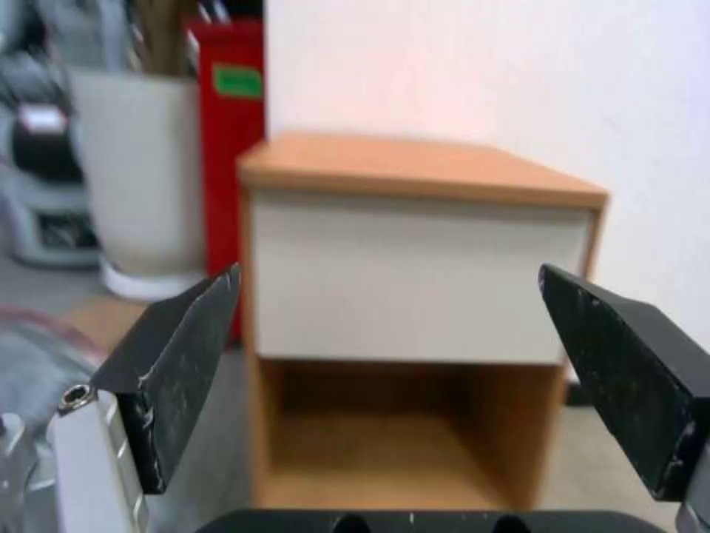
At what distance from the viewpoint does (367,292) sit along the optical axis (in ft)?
1.30

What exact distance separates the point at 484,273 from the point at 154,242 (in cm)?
87.5

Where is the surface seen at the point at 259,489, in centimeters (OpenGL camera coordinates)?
(-12.7, -21.9, -47.3)

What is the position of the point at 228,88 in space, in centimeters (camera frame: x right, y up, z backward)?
(-27.5, 29.0, -78.0)

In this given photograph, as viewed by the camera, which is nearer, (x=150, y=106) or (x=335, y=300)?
(x=335, y=300)

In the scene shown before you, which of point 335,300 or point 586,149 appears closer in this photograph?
point 335,300

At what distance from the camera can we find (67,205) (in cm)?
117.0

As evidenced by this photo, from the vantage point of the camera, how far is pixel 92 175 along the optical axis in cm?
92.7

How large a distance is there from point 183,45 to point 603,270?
111.1 centimetres

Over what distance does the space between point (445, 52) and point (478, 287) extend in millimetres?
379

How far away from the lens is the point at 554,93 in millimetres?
659

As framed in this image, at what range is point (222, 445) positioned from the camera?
69.7cm

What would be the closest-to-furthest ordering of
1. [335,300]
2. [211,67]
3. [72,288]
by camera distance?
[335,300]
[211,67]
[72,288]

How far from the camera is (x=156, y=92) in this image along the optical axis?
859 mm

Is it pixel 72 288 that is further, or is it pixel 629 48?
pixel 72 288

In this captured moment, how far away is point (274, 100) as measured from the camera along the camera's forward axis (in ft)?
2.12

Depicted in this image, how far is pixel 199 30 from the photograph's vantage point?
756 millimetres

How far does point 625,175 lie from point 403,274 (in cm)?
59.2

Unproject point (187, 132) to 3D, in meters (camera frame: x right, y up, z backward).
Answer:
(-0.423, 0.253, -0.905)

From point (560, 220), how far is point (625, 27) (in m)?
0.45

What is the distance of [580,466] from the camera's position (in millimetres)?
702

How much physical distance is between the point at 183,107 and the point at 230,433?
0.59m

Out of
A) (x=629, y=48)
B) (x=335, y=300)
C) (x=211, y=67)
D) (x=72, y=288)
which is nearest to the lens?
(x=335, y=300)
